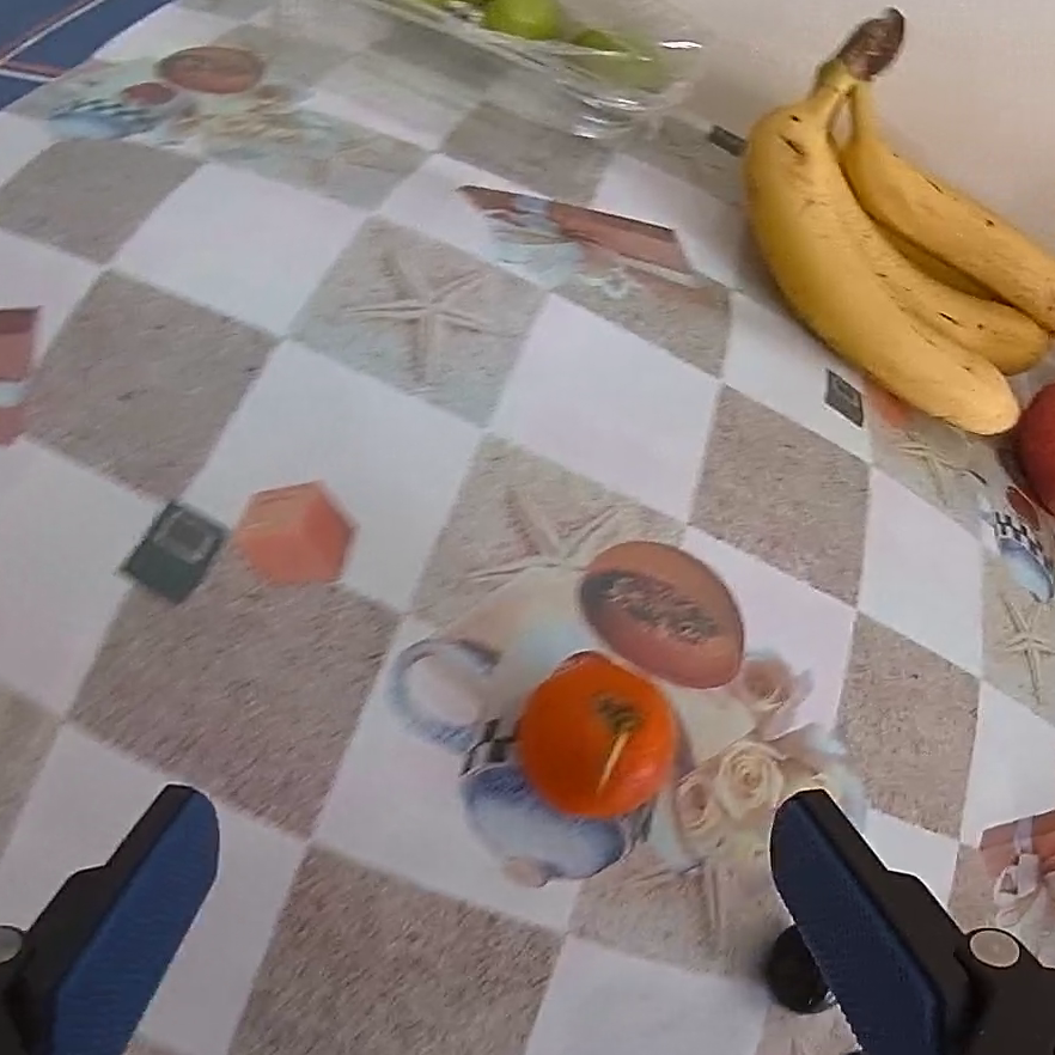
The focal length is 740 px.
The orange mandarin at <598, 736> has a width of 4 centimetres.
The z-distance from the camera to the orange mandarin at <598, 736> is 15 centimetres.
